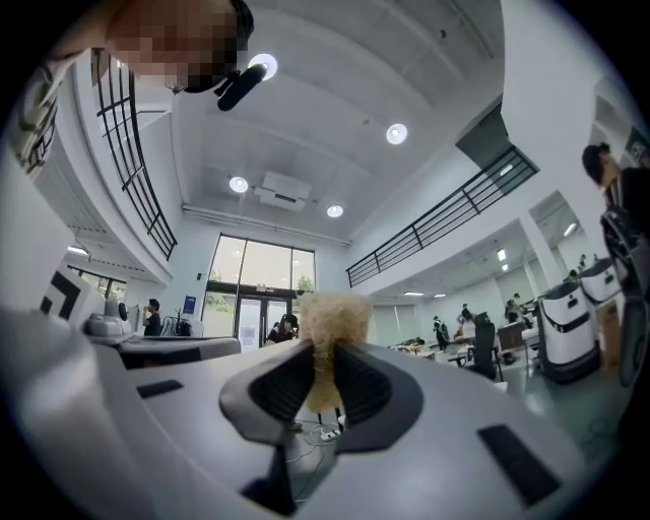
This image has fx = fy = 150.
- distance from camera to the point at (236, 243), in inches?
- Somewhere near 189.7 inches.
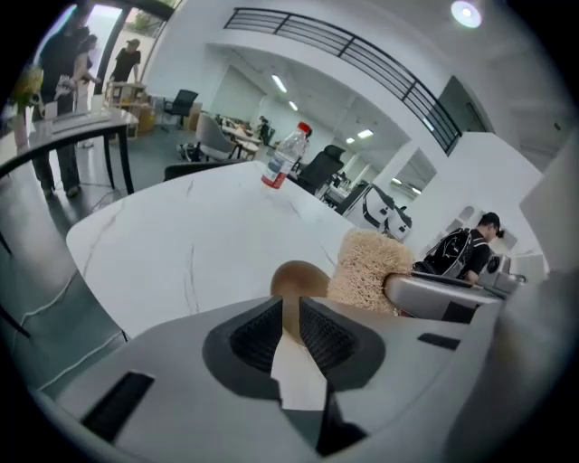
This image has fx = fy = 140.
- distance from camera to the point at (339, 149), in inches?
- Somewhere near 60.1 inches.
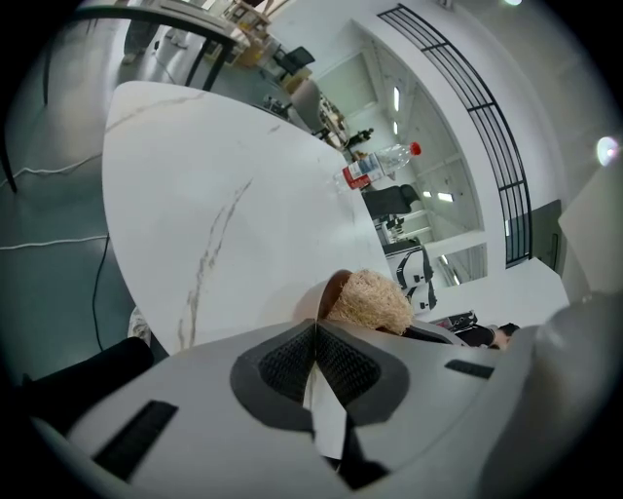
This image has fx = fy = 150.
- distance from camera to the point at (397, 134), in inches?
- Somewhere near 184.9 inches.
